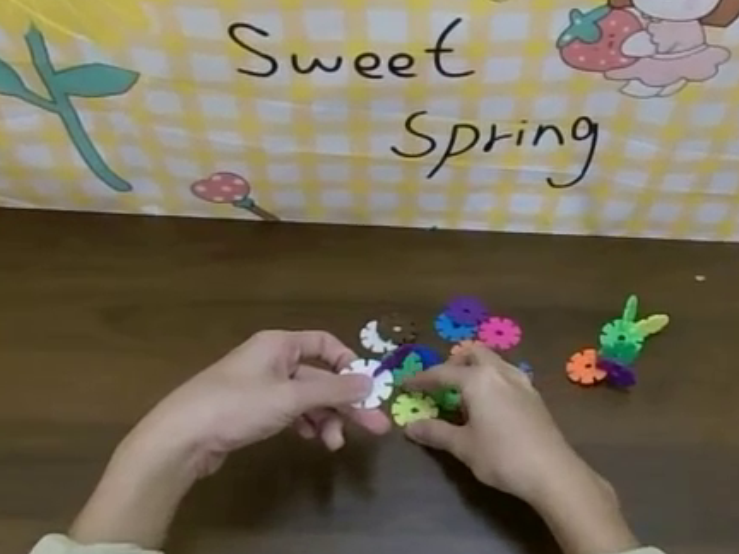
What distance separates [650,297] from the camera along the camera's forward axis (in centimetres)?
67.5

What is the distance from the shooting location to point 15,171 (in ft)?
2.313

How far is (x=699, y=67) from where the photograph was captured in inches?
21.72

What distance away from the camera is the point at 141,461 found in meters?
0.431

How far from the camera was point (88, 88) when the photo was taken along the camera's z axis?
621mm

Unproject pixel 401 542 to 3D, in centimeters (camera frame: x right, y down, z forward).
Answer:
(2.1, 18.3, 53.6)

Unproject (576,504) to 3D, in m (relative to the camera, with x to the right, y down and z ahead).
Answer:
(0.116, 0.140, 0.467)

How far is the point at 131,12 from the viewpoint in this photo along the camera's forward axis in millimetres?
536

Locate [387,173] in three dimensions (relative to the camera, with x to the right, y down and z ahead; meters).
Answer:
(0.015, -0.093, 0.663)

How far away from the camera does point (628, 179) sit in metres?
0.652

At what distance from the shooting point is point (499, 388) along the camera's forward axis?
52.4 cm

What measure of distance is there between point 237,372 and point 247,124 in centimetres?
23.0

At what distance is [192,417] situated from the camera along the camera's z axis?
1.454ft
